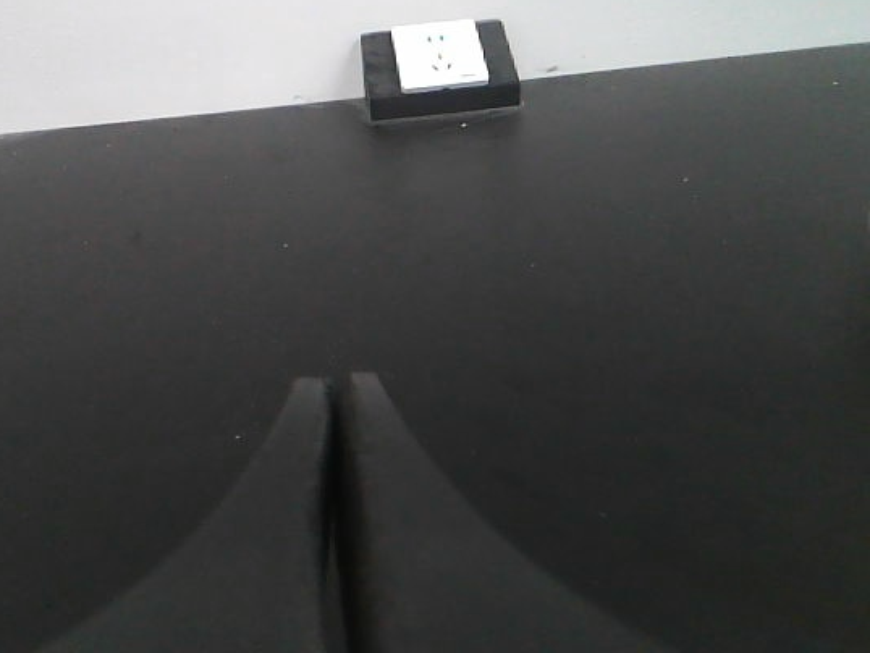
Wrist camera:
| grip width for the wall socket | 3.4 in |
